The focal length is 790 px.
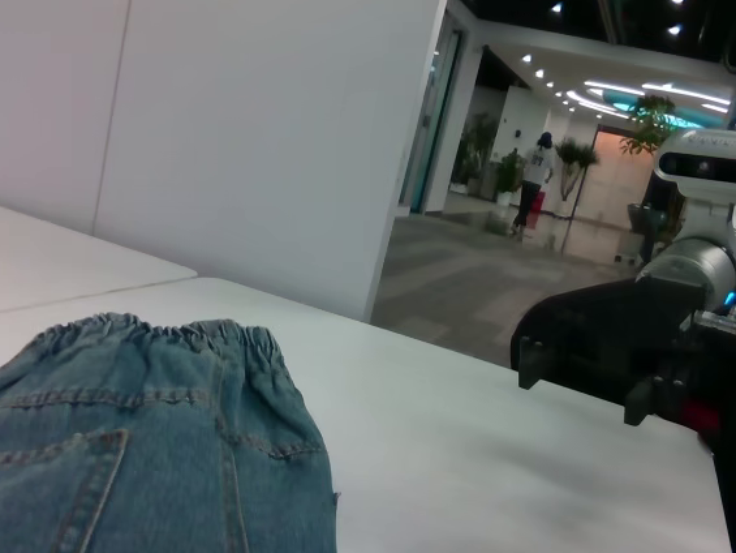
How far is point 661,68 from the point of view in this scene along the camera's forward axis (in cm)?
593.3

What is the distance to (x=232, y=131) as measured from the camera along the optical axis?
97.8 cm

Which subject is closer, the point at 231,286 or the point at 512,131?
the point at 231,286

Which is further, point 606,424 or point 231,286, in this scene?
point 231,286

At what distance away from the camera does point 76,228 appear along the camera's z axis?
1061 mm

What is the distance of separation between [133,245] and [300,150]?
10.37 inches

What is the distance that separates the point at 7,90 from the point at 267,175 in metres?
0.388

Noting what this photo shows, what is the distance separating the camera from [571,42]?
5.961m

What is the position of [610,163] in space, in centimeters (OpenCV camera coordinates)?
(168.1, -78.3, 553.0)

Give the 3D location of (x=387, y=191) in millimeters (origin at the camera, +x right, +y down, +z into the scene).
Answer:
(23, -100, 927)

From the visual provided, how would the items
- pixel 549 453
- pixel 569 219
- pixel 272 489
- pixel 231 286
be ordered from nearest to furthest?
pixel 272 489, pixel 549 453, pixel 231 286, pixel 569 219

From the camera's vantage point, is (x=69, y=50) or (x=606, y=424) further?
(x=69, y=50)

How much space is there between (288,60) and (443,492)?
599 mm

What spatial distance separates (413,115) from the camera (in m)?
0.911

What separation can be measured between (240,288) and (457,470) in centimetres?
45.3

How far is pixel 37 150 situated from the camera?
3.498ft

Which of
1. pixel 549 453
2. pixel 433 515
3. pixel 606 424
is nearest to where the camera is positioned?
pixel 433 515

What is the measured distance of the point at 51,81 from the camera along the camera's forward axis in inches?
41.20

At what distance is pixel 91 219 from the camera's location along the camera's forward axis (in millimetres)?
1053

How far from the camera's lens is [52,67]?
1043 millimetres

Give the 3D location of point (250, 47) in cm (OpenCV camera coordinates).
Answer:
(-14.0, -27.3, 95.6)

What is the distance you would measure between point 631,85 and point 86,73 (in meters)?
5.584

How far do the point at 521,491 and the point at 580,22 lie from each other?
592.3 cm
